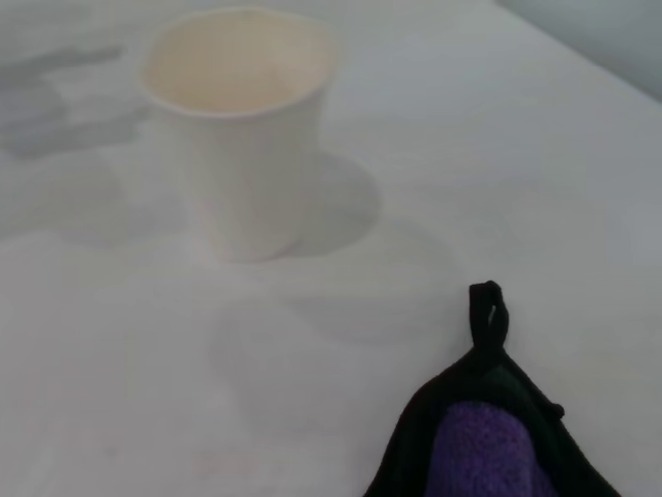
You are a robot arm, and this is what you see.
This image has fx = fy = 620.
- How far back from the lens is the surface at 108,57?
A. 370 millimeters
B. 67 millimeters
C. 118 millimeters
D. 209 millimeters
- A. 370 millimeters
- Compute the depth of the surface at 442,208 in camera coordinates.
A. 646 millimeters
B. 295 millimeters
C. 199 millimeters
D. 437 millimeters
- B. 295 millimeters
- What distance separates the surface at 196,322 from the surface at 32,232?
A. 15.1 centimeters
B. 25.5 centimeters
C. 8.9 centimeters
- C. 8.9 centimeters
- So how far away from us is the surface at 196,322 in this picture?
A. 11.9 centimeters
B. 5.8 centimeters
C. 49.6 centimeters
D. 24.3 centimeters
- D. 24.3 centimeters
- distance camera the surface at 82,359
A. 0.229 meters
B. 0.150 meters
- A. 0.229 meters
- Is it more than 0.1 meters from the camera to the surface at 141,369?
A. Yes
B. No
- A. Yes
